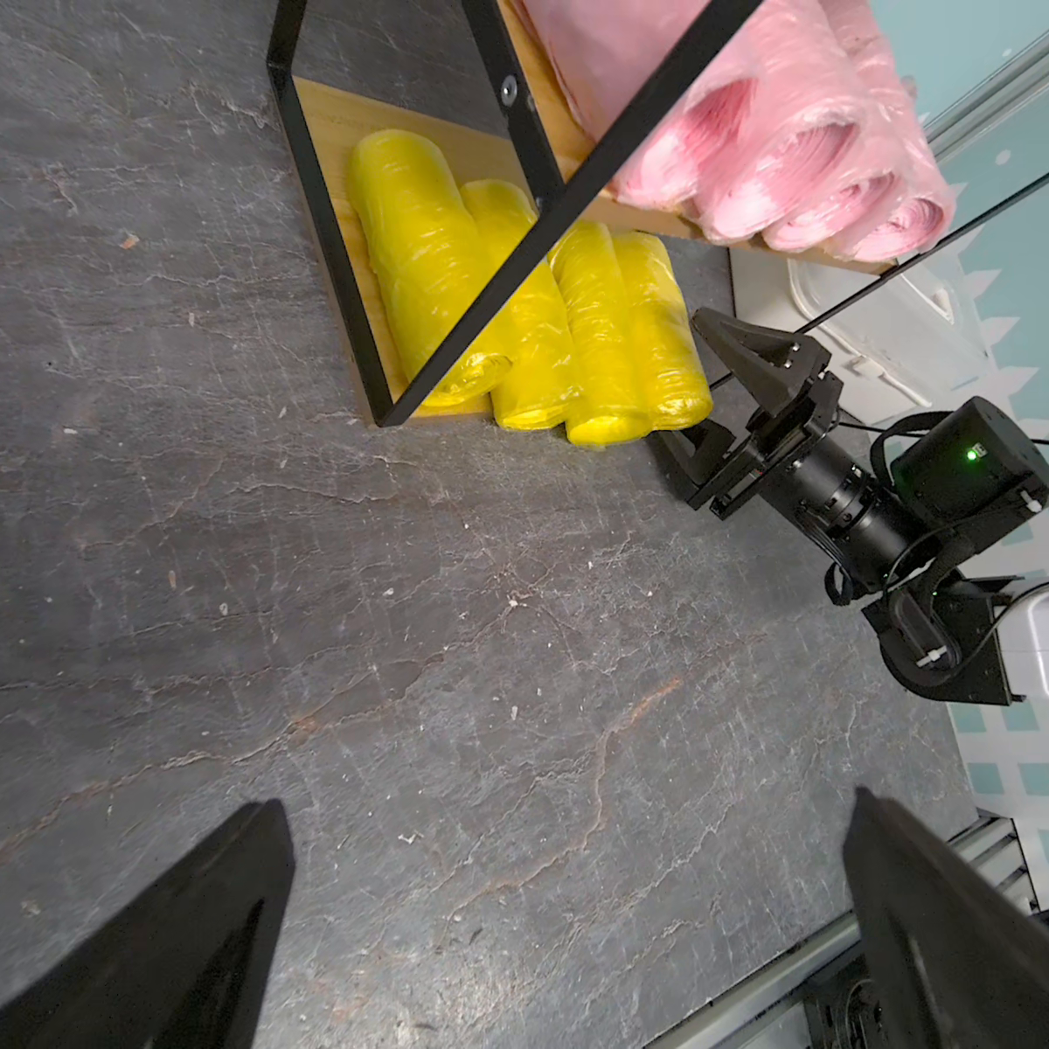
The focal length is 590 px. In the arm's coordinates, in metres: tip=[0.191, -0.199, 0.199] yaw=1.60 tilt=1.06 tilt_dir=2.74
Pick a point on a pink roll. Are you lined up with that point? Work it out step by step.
Pink roll: at (607, 41)
Spot straight below the gripper: (279, 819)
Error right in the image ≈ 0.002 m
Error up in the image ≈ 0.180 m
Image right, in the arm's axes = (cos(yaw), sin(yaw)) = (cos(1.60), sin(1.60)) = (-0.029, 1.000)
Image up, in the arm's axes = (-sin(yaw), cos(yaw)) = (-1.000, -0.029)
Move = error right × image right + error up × image up = 0.002 × (-0.029, 1.000) + 0.180 × (-1.000, -0.029) = (-0.180, -0.003) m
Target = tip + move = (0.191, -0.199) + (-0.180, -0.003) = (0.011, -0.202) m
Length of the move = √((-0.180)² + (-0.003)²) = 0.180 m
Lined up (within 0.02 m)? 0.180 ≥ 0.02, so no
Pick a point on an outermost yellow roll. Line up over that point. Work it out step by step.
Outermost yellow roll: at (433, 271)
Spot straight below the gripper: (279, 819)
Error right in the image ≈ 0.013 m
Error up in the image ≈ 0.225 m
Image right, in the arm's axes = (cos(yaw), sin(yaw)) = (cos(1.60), sin(1.60)) = (-0.029, 1.000)
Image up, in the arm's axes = (-sin(yaw), cos(yaw)) = (-1.000, -0.029)
Move = error right × image right + error up × image up = 0.013 × (-0.029, 1.000) + 0.225 × (-1.000, -0.029) = (-0.225, 0.006) m
Target = tip + move = (0.191, -0.199) + (-0.225, 0.006) = (-0.034, -0.193) m
Length of the move = √((-0.225)² + 0.006²) = 0.225 m
Already lined up (within 0.02 m)? 0.225 ≥ 0.02, so no
